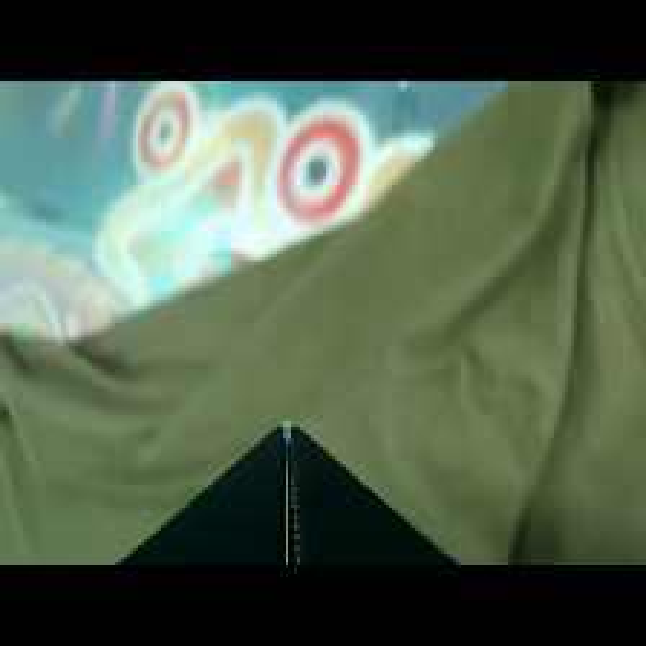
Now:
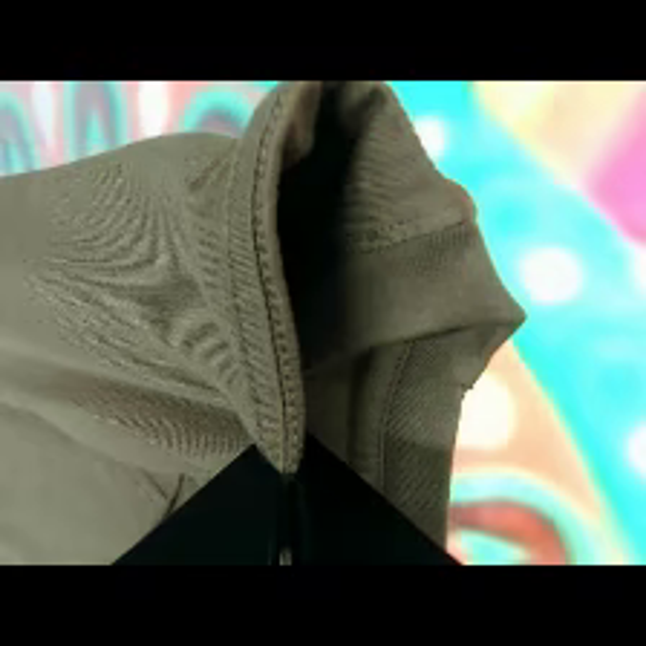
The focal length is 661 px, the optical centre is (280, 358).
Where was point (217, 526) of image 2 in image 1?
on the gripper
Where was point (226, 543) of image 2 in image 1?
on the gripper
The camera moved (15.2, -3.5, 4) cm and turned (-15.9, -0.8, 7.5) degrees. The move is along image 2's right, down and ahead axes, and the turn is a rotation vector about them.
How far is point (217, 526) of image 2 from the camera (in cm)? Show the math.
Match in image 1: it moves with the camera, so can't triangulate
Depth ≈ 13.3 cm
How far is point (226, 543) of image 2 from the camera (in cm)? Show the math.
Match in image 1: it moves with the camera, so can't triangulate
Depth ≈ 12.8 cm
